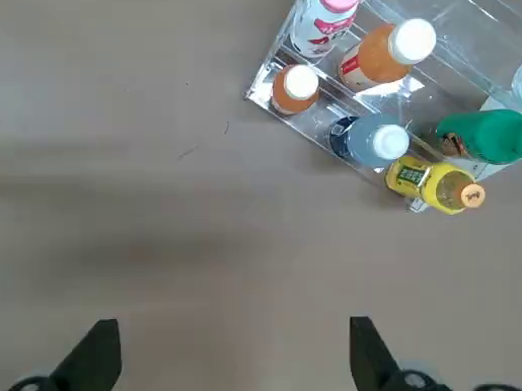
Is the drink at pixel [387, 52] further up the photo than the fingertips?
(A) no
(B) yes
(B)
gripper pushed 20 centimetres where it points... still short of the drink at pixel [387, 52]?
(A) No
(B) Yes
(B)
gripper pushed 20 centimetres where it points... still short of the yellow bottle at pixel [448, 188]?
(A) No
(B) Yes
(B)
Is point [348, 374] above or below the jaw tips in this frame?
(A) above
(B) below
(B)
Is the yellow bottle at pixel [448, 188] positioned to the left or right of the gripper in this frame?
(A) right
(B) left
(A)
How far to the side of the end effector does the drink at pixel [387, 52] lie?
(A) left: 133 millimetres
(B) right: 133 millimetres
(B)
